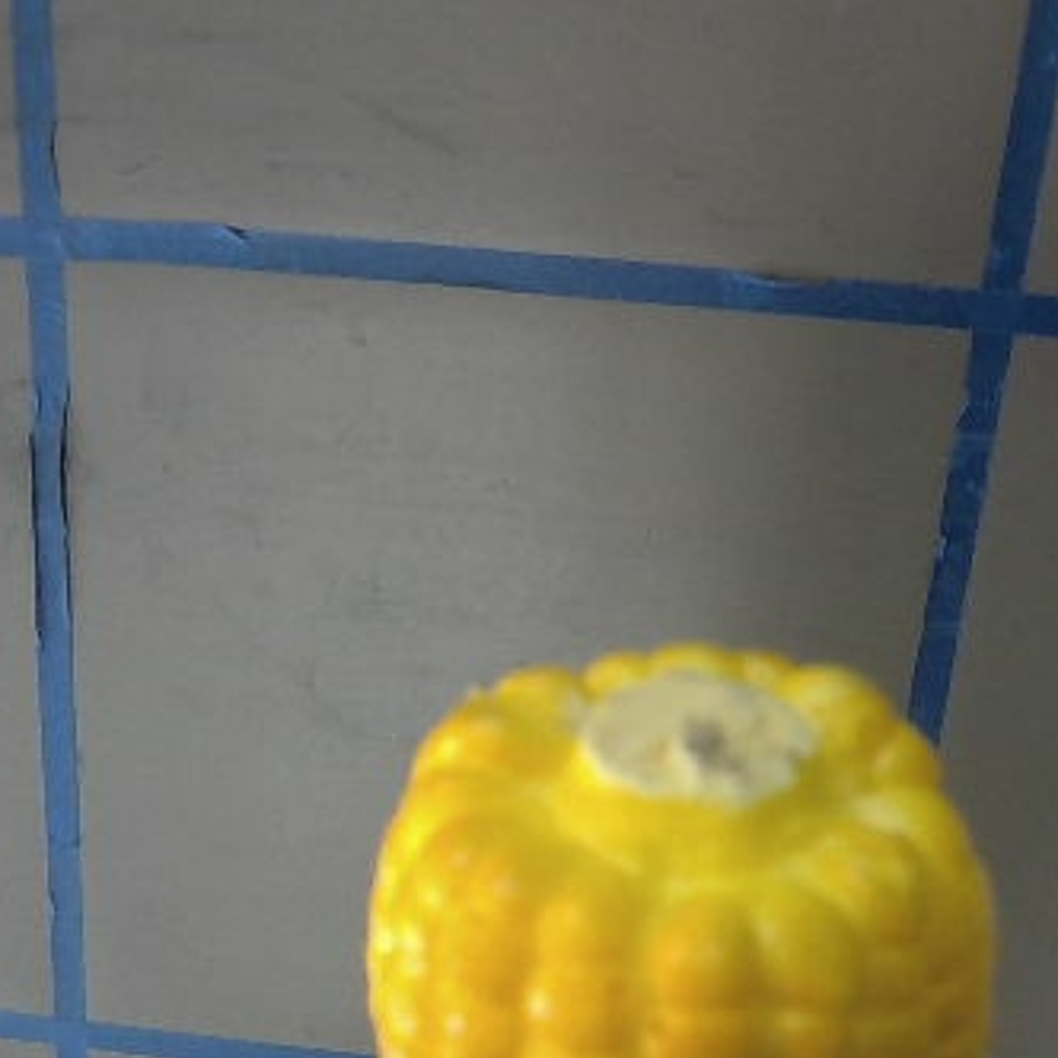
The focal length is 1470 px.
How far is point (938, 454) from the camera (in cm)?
37.1
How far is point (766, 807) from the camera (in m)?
0.10
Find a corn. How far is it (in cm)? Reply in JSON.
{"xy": [686, 925], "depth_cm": 9.6}
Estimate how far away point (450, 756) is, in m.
0.11
